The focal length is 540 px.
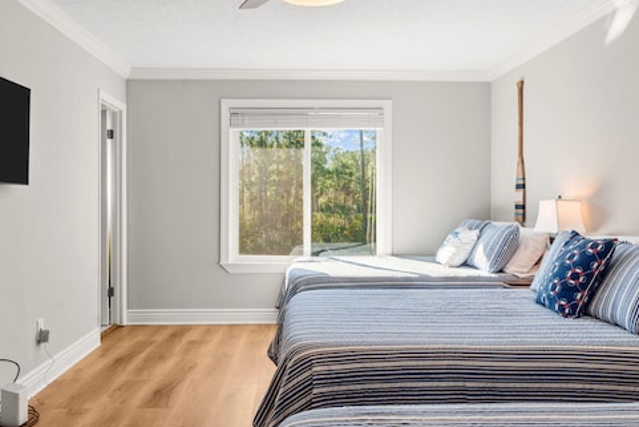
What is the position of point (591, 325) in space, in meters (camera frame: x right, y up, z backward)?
(1.19, -0.49, -2.39)

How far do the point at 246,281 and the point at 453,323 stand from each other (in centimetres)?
310

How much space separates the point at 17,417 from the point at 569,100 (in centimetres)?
390

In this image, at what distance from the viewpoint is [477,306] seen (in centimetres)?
273

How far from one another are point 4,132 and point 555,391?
114 inches

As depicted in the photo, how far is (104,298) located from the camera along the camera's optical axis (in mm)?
5085

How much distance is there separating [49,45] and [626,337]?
363cm

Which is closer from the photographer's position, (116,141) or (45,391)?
(45,391)

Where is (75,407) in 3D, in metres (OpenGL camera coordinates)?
(-1.39, -1.10, -3.12)

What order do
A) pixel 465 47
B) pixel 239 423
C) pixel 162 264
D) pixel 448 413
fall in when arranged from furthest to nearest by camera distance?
pixel 162 264, pixel 465 47, pixel 239 423, pixel 448 413

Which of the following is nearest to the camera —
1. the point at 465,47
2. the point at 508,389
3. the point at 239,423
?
the point at 508,389

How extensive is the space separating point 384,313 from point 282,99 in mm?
3120

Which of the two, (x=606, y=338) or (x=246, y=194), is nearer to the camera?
(x=606, y=338)

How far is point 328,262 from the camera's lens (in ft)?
15.1

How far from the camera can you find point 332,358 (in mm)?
2057

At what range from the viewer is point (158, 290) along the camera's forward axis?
5.19 metres

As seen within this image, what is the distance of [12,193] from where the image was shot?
3075 mm

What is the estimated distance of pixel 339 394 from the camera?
2.03m

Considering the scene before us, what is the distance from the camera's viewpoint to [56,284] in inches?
144

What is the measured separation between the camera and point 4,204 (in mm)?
2991

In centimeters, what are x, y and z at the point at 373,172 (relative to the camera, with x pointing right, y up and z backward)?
(54, 41, -535)

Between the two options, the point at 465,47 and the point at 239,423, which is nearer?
the point at 239,423

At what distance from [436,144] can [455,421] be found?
13.7 feet
